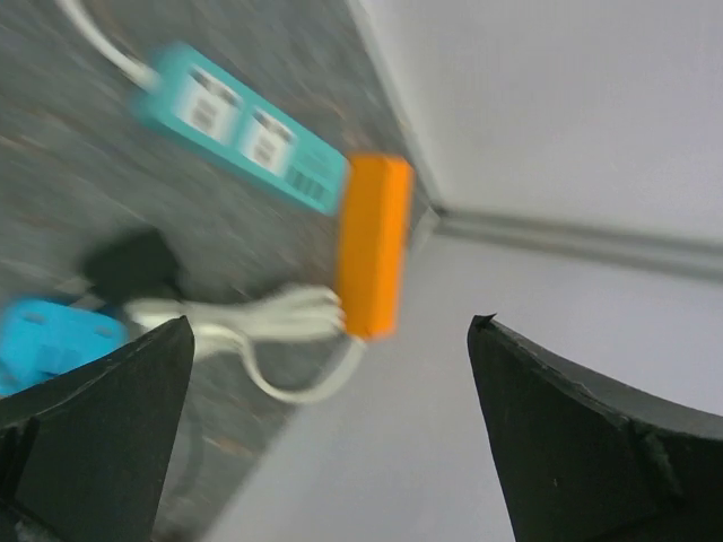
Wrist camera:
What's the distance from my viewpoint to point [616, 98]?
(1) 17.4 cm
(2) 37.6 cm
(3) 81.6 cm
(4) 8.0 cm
(2) 37.6 cm
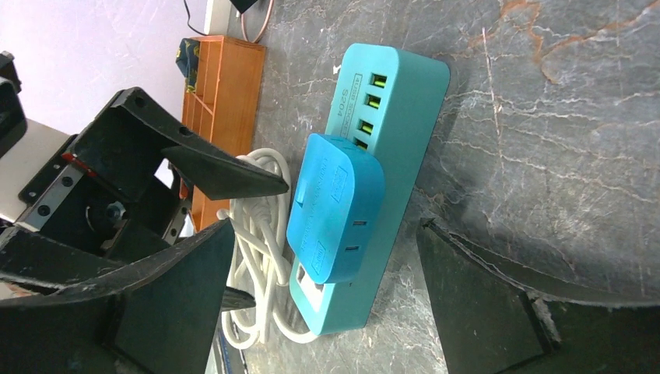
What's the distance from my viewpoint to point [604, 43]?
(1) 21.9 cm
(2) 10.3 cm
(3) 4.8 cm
(2) 10.3 cm
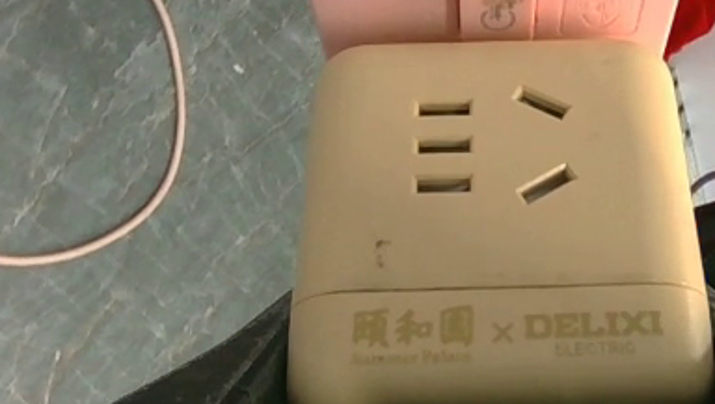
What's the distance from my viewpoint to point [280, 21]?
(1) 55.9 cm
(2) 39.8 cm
(2) 39.8 cm
